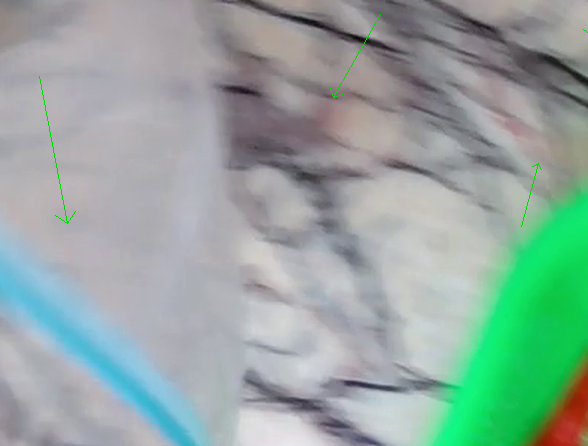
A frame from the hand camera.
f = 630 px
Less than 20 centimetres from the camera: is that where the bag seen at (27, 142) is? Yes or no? no
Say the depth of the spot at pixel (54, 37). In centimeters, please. 47.9 centimetres
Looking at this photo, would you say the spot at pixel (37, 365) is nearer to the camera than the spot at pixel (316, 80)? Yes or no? no
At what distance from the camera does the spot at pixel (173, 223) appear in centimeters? 41.4 centimetres
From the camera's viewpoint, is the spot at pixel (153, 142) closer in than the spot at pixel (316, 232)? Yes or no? no
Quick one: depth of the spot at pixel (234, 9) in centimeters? 39.2 centimetres
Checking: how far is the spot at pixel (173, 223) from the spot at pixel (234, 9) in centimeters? 14.7 centimetres
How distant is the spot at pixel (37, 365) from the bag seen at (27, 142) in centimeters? 18.7 centimetres
